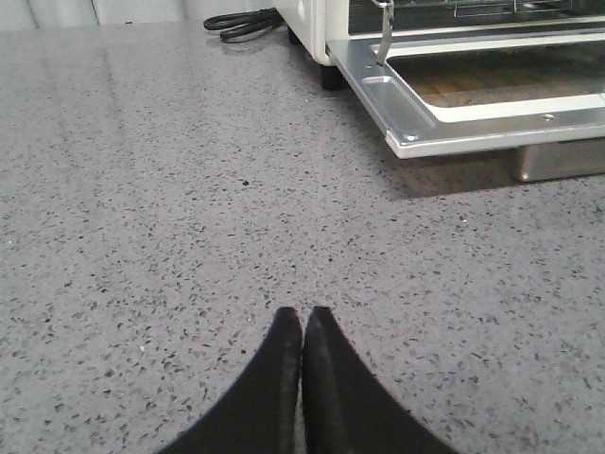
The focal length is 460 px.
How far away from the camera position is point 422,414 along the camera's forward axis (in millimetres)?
147

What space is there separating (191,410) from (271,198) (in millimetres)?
124

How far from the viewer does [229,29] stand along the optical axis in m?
0.511

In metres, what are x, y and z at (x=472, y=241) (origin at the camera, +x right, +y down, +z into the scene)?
(0.078, 0.015, 0.215)

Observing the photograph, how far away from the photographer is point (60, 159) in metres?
0.294

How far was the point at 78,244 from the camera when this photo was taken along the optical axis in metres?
0.222

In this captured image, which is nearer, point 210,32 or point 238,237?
point 238,237

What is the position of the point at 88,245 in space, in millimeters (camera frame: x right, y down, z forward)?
(-101, 17, 221)

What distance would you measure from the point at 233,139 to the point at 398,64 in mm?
130

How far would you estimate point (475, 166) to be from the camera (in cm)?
27.1

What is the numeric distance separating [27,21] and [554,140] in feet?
1.977

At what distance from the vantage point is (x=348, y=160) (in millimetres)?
282

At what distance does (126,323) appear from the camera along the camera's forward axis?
0.181 metres

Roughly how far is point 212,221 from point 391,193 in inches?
3.77

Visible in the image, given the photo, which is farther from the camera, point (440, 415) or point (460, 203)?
point (460, 203)

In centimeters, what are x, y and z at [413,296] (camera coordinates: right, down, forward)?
(4.4, 3.5, 18.8)

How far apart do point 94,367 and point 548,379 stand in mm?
155

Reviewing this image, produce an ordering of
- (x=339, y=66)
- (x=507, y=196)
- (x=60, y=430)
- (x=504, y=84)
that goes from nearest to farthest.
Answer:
(x=60, y=430), (x=507, y=196), (x=339, y=66), (x=504, y=84)

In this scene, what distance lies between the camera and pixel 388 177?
0.264 meters

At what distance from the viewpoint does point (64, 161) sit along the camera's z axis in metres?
0.291

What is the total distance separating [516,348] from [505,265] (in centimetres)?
4.5

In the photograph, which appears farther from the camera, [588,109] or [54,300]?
[588,109]

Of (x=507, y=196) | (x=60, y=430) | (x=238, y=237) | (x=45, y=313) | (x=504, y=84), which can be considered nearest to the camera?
(x=60, y=430)
